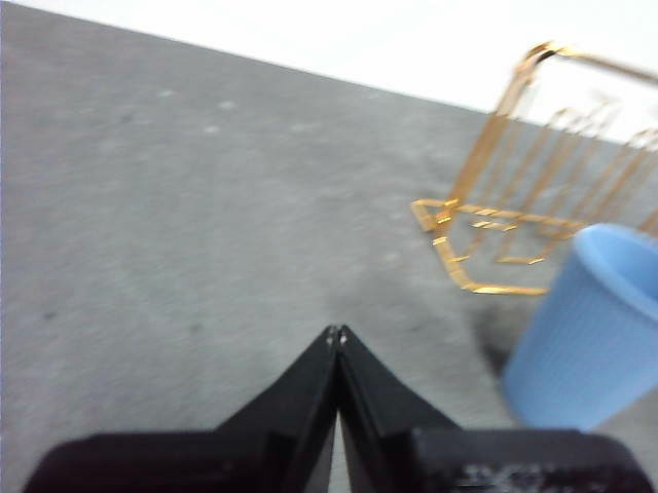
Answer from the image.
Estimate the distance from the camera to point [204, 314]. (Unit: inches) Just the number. 10.7
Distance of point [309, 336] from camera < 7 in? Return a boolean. False
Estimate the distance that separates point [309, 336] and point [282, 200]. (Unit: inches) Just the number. 5.8
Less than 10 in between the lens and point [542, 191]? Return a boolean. False
